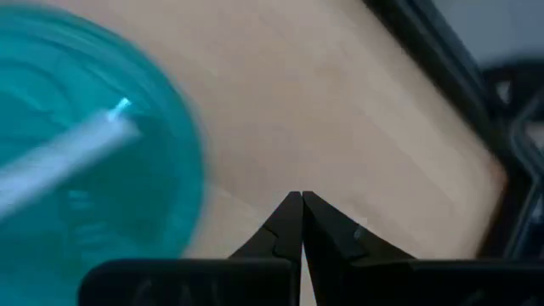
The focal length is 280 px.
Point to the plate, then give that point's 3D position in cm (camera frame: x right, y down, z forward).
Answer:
(87, 173), at (-8.6, 0.9, 12.6)

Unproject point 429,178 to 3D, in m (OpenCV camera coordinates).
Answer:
(0.119, 0.018, 0.210)

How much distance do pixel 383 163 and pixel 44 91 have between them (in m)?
0.19

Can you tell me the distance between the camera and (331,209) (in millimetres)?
87

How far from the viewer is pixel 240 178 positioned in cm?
15.4

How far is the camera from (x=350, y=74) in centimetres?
18.0

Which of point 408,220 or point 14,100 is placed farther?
point 408,220

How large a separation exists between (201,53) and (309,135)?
7.7 centimetres

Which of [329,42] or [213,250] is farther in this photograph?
[329,42]

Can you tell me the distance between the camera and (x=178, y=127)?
0.14 meters

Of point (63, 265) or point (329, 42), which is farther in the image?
point (329, 42)

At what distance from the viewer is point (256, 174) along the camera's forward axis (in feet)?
0.52

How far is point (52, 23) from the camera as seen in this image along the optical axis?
0.12m

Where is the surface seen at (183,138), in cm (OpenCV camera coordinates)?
(-4.7, -0.9, 14.2)

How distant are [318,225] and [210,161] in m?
0.09

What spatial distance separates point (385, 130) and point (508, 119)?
0.11 meters

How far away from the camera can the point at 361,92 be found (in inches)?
7.21

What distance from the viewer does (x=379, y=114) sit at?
0.621 feet
